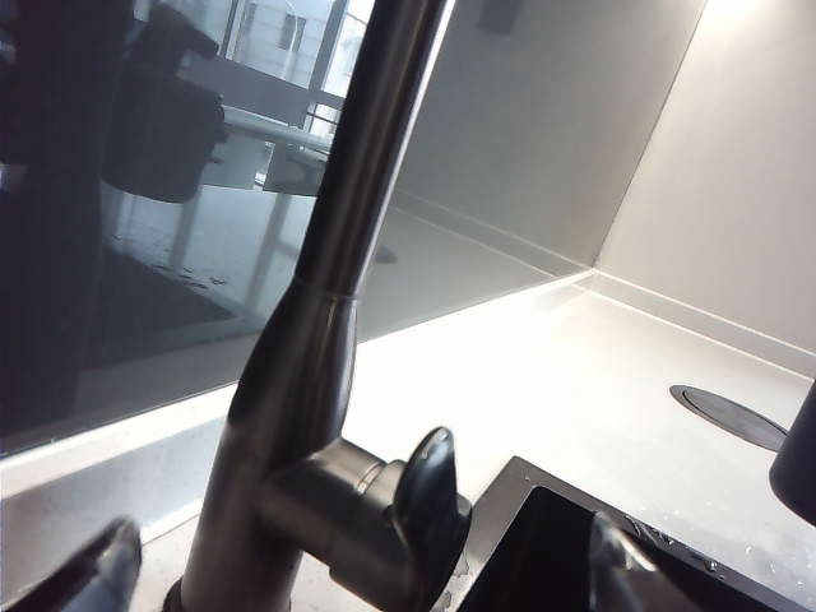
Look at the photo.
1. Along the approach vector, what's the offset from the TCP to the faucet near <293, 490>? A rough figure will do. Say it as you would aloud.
Seven centimetres
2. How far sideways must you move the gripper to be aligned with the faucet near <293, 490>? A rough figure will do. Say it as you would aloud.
Left three centimetres
